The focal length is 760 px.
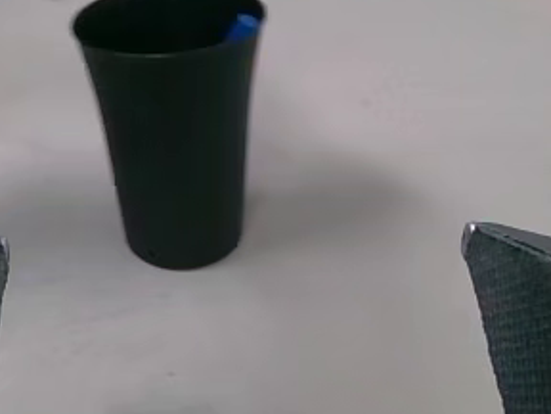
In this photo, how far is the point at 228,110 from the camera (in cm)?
30.6

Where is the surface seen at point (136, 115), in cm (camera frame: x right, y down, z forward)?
(-5.5, -3.6, 29.8)

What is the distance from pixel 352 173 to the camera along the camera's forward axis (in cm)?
40.7

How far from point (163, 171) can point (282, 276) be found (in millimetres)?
71

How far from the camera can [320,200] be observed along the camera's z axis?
15.23 inches

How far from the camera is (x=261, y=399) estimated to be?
0.919ft

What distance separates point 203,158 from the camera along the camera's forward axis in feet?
1.030

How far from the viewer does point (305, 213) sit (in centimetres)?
37.8

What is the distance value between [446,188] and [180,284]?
14.7cm

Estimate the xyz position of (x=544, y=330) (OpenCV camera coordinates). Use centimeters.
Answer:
(2.9, 1.4, 8.8)

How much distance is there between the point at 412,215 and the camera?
0.375 m

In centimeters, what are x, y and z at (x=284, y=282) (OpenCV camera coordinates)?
(0.3, 3.3, 33.5)

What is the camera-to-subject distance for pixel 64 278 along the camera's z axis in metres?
0.337

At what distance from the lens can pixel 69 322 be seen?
0.313 m
